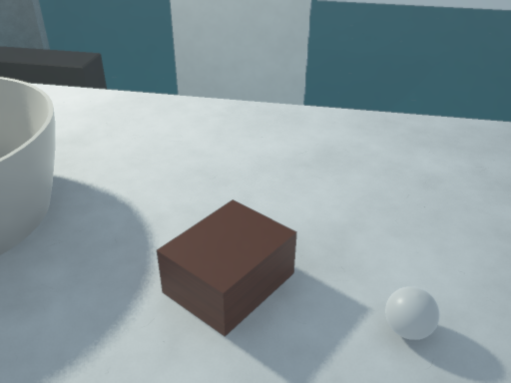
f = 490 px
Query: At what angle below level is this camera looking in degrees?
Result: 35°
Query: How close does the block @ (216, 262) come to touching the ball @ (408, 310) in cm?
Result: 6.6 centimetres
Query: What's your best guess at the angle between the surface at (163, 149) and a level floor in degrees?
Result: 0°
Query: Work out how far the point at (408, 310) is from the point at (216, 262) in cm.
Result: 11.3 centimetres
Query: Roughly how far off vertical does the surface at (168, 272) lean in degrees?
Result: 0°
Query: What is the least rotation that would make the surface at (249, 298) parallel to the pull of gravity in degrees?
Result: 0°
